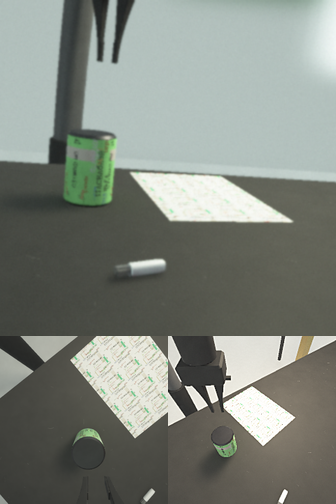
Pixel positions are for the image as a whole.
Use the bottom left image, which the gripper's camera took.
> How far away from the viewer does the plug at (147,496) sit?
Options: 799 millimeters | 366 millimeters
366 millimeters
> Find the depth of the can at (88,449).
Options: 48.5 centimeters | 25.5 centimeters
25.5 centimeters
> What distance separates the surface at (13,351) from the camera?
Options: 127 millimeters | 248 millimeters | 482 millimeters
482 millimeters
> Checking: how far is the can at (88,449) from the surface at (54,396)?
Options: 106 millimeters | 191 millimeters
191 millimeters
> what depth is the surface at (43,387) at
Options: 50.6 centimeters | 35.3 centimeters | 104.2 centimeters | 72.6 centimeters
35.3 centimeters
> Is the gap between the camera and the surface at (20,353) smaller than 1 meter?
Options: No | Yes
Yes
